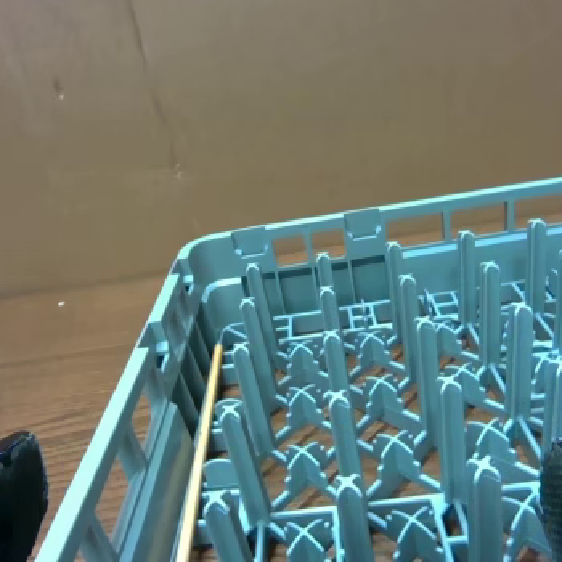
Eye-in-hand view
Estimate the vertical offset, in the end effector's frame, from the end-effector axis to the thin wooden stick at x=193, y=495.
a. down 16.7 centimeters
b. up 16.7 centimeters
a. down 16.7 centimeters
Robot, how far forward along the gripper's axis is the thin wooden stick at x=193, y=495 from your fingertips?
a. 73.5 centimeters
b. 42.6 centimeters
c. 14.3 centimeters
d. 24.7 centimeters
c. 14.3 centimeters
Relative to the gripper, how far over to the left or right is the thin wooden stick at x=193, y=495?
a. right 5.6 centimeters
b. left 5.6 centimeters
b. left 5.6 centimeters
